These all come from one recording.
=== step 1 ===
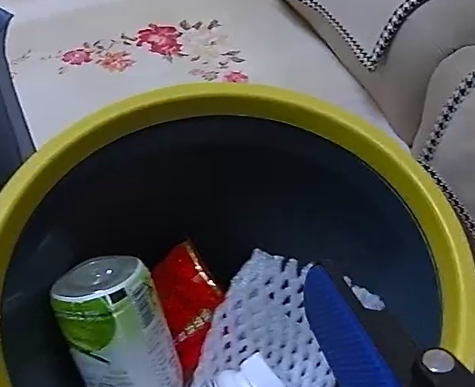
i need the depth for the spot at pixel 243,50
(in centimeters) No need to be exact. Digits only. 105
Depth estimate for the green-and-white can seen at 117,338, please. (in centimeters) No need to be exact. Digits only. 22
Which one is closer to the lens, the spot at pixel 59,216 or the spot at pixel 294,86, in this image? spot at pixel 59,216
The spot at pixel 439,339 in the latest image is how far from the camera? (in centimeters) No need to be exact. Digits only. 19
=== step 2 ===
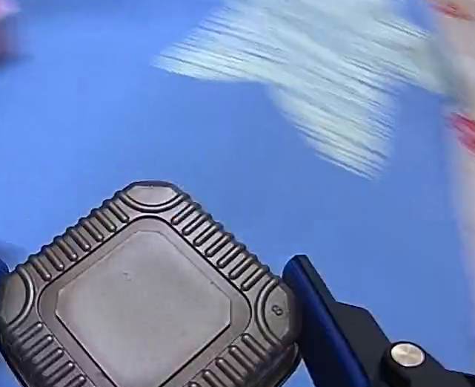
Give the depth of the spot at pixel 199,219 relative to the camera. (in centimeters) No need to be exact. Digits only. 11
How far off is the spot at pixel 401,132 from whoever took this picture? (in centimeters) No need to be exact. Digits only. 26
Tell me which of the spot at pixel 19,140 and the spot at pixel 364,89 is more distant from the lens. spot at pixel 364,89
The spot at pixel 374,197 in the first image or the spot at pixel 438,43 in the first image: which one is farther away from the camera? spot at pixel 438,43 in the first image
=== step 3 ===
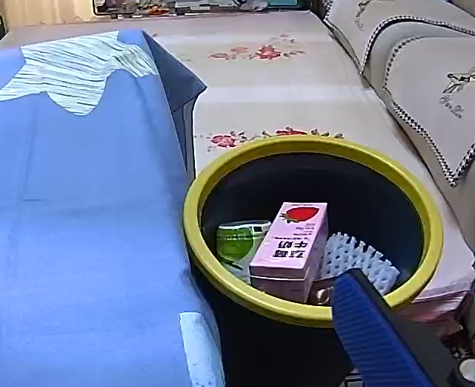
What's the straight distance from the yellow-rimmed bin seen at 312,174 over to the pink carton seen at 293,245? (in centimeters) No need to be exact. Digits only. 11
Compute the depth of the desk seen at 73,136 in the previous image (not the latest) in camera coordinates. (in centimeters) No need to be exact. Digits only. 24
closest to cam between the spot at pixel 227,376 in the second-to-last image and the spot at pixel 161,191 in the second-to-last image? spot at pixel 227,376 in the second-to-last image
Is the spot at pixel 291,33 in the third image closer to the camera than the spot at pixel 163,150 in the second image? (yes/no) No
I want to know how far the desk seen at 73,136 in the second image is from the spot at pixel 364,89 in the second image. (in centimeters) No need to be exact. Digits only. 18
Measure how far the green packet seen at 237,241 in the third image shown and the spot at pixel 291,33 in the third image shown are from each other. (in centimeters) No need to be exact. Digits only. 187
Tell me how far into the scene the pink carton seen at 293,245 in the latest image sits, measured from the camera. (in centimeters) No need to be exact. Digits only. 40
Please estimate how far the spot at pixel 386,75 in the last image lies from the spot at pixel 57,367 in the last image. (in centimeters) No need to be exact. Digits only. 142
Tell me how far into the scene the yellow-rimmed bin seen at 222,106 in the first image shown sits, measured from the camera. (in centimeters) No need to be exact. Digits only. 25
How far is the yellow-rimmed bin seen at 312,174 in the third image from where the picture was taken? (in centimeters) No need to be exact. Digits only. 49
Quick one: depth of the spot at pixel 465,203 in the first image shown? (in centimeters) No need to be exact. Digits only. 67
